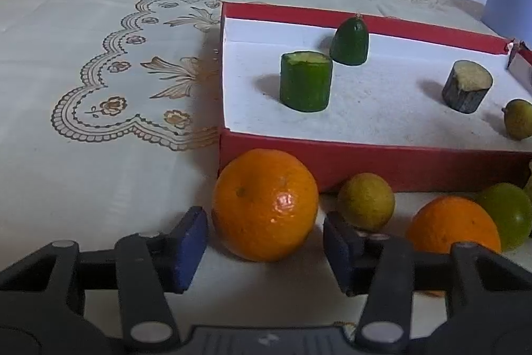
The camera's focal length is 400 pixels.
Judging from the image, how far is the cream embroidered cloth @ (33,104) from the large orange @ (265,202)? Approximately 180 mm
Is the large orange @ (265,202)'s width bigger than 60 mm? No
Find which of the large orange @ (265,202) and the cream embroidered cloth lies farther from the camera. The cream embroidered cloth
